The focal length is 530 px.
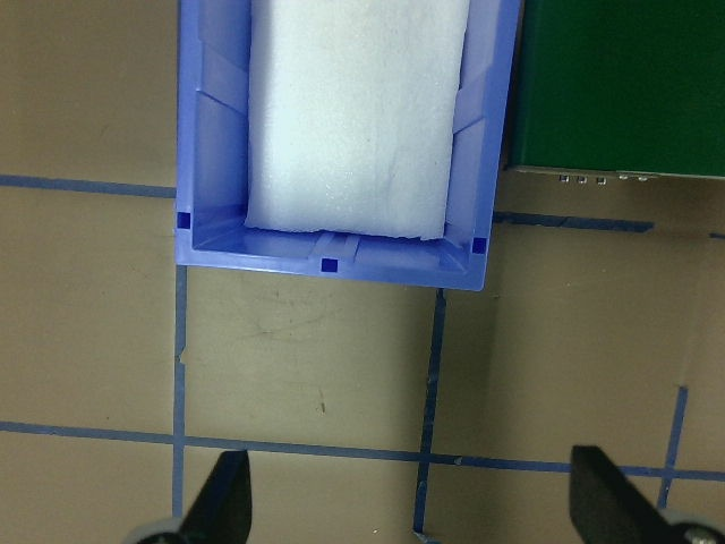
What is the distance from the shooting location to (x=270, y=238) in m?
0.415

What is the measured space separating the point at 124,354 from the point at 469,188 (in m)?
0.352

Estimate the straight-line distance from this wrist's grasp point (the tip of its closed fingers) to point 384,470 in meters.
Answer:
0.377

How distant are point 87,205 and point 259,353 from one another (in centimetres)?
20.3

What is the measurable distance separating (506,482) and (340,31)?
437 mm

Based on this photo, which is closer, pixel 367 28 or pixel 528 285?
pixel 367 28

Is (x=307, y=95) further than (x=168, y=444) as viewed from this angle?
No

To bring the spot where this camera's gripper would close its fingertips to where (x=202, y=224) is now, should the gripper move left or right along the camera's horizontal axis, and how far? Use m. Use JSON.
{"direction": "left", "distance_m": 0.122}

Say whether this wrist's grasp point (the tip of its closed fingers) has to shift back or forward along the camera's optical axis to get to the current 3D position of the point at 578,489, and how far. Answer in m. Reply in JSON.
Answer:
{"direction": "back", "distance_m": 0.020}

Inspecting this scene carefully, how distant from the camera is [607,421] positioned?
19.84 inches

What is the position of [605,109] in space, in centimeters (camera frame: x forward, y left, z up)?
(38.4, -17.5, 12.0)

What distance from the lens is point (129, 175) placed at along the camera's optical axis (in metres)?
0.464

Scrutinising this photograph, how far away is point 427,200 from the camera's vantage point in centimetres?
43.6

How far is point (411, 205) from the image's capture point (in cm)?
43.7

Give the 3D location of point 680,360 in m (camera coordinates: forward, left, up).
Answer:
(0.494, -0.296, -0.082)

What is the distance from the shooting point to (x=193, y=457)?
510 mm

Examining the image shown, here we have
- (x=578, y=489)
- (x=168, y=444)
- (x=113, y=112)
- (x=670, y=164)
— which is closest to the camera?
(x=578, y=489)

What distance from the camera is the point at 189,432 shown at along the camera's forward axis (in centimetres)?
50.6

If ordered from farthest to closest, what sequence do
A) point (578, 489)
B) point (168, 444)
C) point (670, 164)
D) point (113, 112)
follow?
point (168, 444) → point (113, 112) → point (670, 164) → point (578, 489)

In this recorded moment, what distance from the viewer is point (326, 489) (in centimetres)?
51.6

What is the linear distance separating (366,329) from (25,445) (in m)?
0.352

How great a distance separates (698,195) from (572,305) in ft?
0.478

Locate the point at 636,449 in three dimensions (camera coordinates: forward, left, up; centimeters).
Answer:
(50.9, -26.3, -17.0)

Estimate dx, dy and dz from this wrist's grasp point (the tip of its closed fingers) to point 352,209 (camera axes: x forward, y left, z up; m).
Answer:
(0.277, 0.023, 0.112)

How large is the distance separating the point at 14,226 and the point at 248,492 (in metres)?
0.444

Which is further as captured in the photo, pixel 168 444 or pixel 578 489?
pixel 168 444

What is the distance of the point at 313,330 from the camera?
48.8cm
